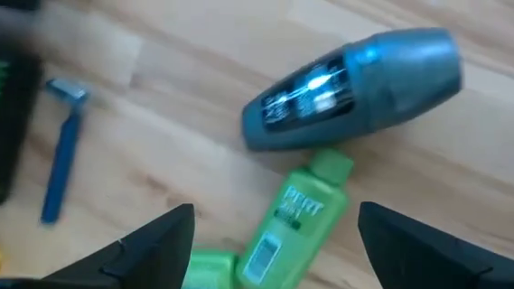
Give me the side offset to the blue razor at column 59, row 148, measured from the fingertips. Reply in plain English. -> 6 inches left, more or less.
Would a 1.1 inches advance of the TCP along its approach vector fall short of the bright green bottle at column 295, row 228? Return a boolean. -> True
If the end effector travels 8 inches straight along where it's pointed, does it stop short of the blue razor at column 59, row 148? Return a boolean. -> False
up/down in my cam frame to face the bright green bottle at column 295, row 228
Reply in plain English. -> Go down to aim at the bright green bottle at column 295, row 228.
